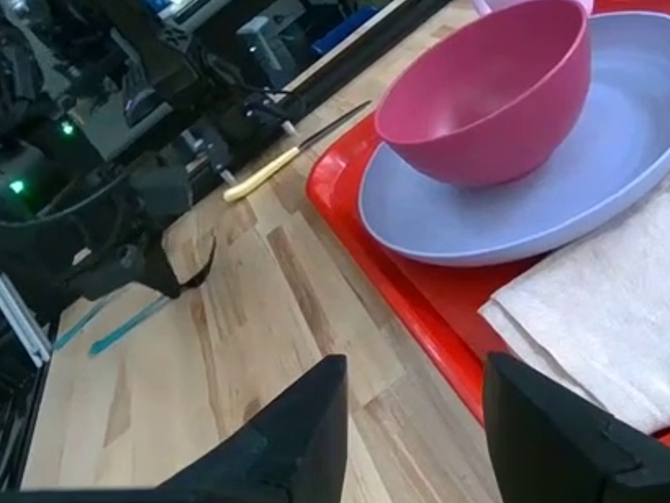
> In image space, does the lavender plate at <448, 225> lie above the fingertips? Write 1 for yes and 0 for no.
1.
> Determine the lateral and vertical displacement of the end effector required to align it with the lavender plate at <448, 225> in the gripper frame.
To line the gripper up with the lavender plate at <448, 225> in its own frame, it should move 5.1 centimeters to the right and 4.0 centimeters down.
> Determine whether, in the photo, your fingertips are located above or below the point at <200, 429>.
In the photo, the fingertips are above the point at <200, 429>.
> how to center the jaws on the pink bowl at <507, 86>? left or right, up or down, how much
Just 9.9 centimeters to the right and 5.5 centimeters up.
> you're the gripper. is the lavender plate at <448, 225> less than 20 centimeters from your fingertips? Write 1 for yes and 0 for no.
0
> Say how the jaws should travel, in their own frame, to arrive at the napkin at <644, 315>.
In the end effector's own frame, reaching the napkin at <644, 315> takes a move of 12.8 centimeters to the right, 5.0 centimeters down and 14.3 centimeters forward.
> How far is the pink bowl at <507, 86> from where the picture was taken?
Its depth is about 40.6 centimeters.
